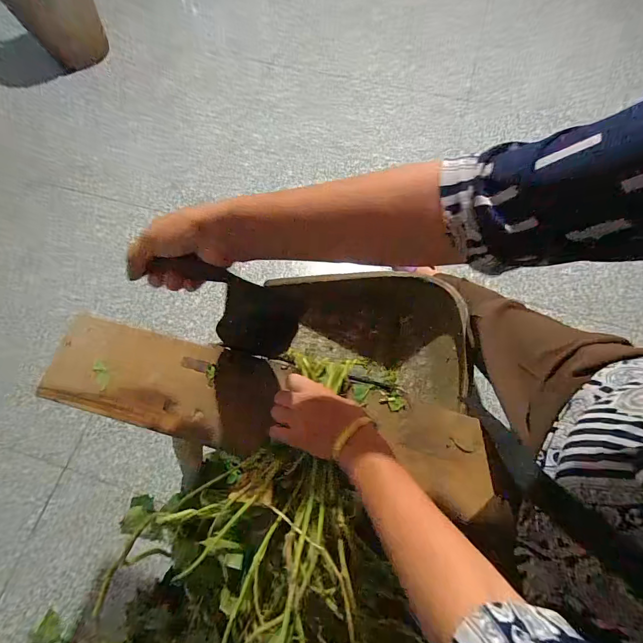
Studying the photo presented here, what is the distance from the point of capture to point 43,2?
4.274ft

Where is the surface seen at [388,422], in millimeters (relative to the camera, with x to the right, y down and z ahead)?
(88, 134, 470)

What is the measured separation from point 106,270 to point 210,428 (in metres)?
0.898

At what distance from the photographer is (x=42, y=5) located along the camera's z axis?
1315 millimetres

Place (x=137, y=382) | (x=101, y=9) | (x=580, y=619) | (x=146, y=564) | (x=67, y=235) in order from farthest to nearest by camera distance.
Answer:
1. (x=101, y=9)
2. (x=67, y=235)
3. (x=146, y=564)
4. (x=137, y=382)
5. (x=580, y=619)

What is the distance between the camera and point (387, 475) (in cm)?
32.9

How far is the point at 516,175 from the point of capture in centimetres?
23.2

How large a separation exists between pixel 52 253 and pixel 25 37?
958 millimetres

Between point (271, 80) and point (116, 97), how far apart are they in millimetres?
628

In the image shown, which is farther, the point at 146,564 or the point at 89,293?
the point at 89,293

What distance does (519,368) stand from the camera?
1.767 ft

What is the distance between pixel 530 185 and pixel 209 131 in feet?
4.536

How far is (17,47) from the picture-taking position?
1.400 metres

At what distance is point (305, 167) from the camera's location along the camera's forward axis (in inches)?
50.29

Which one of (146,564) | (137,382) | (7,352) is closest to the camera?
(137,382)

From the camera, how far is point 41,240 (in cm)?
118.3

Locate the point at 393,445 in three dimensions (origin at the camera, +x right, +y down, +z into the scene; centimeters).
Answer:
(9.3, 16.1, 46.1)

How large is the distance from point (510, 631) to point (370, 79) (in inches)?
66.39

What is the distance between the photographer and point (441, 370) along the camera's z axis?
2.759 feet

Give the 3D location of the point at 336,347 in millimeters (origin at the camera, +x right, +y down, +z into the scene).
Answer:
(39, 68, 932)

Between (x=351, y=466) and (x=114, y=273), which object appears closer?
(x=351, y=466)

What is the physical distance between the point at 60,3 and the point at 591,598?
82.66 inches

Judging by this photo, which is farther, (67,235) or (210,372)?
(67,235)
